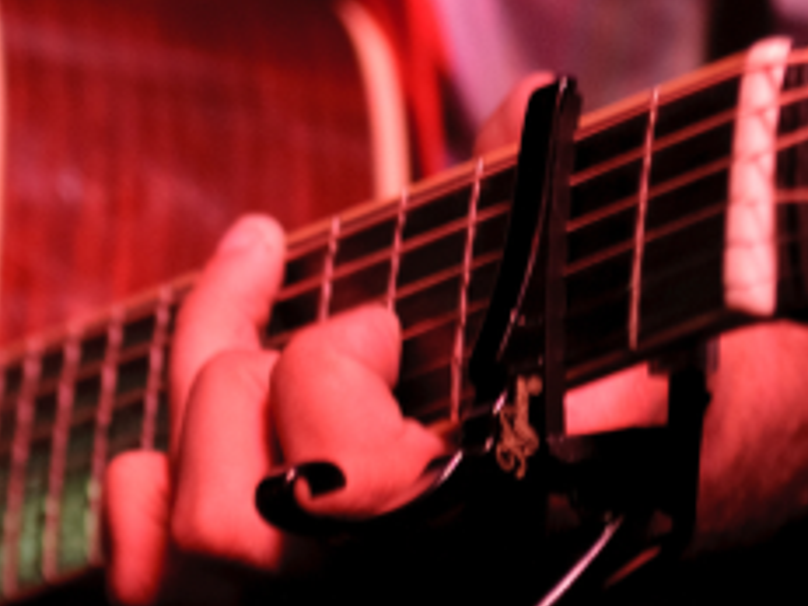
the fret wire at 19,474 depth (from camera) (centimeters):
49.2
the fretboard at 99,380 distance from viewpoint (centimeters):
48.2
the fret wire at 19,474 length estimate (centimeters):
4.8
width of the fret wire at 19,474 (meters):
0.002
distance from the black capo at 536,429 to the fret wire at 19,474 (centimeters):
13.8
